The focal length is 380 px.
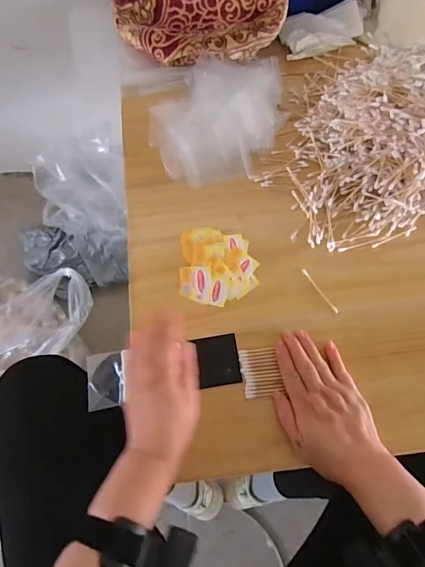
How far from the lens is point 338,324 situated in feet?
1.710

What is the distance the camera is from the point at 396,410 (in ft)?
1.662

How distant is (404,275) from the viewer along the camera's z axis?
21.53 inches

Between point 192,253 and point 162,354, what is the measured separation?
166 mm

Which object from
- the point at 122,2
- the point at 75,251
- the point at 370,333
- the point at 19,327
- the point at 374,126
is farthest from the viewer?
the point at 75,251

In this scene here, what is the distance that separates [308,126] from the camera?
578 millimetres

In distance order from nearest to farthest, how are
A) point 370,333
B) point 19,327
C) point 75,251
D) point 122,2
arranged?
point 370,333 → point 122,2 → point 19,327 → point 75,251

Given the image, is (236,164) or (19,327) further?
(19,327)

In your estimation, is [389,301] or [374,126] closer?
[374,126]

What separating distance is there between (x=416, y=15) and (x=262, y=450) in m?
0.703

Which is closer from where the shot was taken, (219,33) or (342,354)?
(342,354)

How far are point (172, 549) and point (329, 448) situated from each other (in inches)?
7.29

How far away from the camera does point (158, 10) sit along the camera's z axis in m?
0.613

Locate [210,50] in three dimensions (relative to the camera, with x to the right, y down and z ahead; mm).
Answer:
(-3, -367, 575)

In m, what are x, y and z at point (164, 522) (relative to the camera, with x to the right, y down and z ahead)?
(-0.103, 0.507, 0.869)

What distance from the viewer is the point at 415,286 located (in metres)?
0.546

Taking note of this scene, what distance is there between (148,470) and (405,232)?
458 mm

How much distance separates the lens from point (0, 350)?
829 millimetres

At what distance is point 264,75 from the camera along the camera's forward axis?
1.958ft

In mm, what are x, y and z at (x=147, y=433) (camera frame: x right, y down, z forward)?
(-64, 145, 388)

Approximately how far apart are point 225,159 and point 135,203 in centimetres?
15.2

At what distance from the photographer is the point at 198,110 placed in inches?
22.88

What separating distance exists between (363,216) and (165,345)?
1.116 ft
